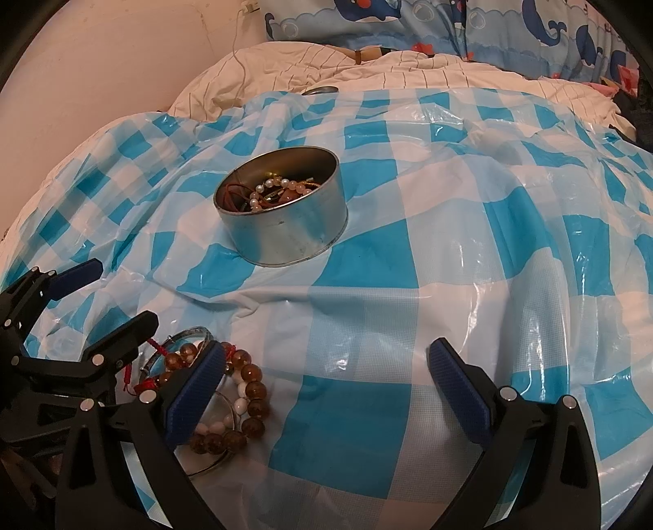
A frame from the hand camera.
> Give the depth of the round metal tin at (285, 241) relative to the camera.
Its depth is about 163 millimeters.
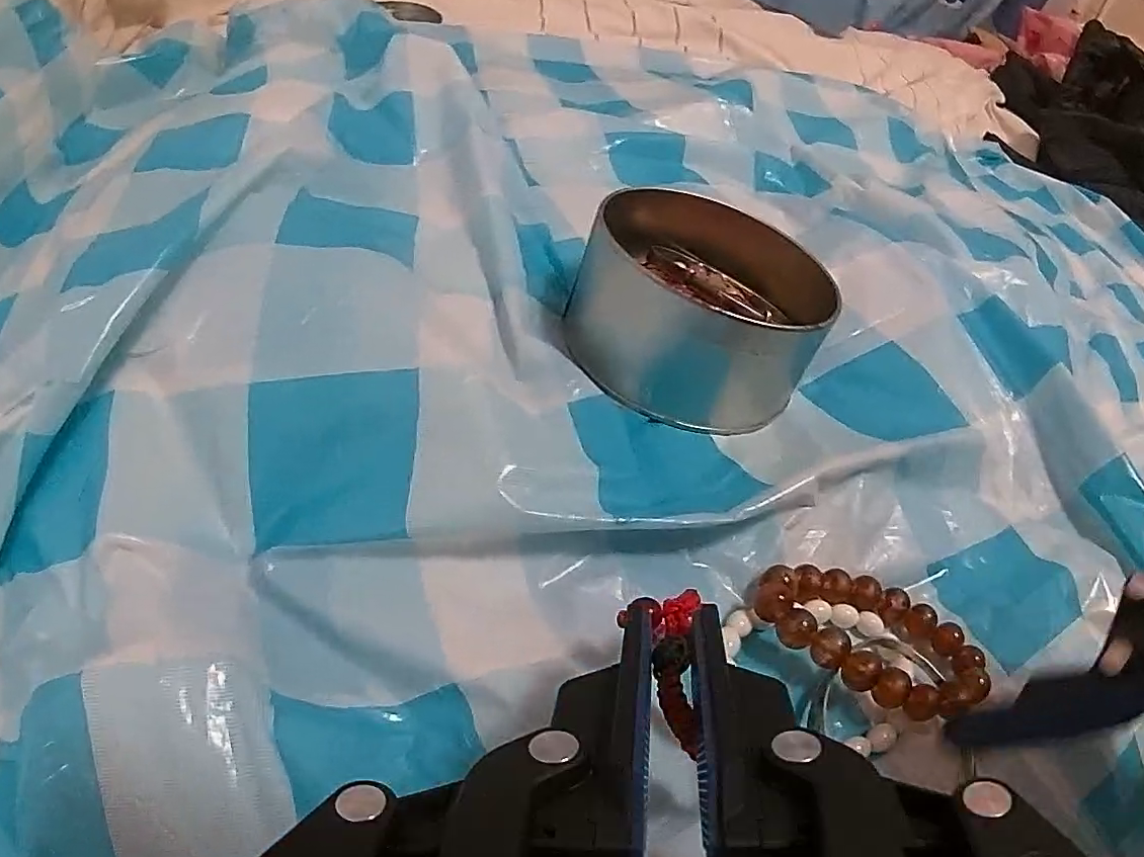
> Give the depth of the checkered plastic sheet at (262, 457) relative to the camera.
Its depth is about 161 millimeters.
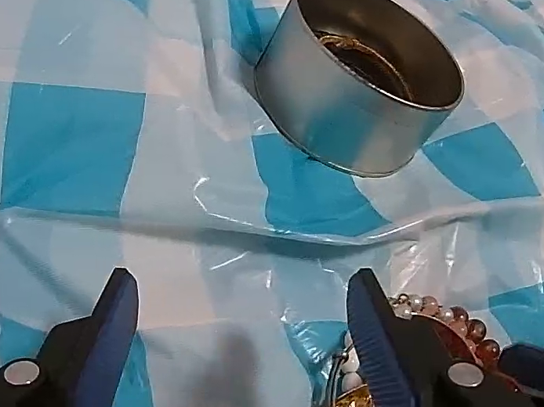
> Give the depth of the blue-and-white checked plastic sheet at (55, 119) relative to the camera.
Its depth is about 185 millimeters.
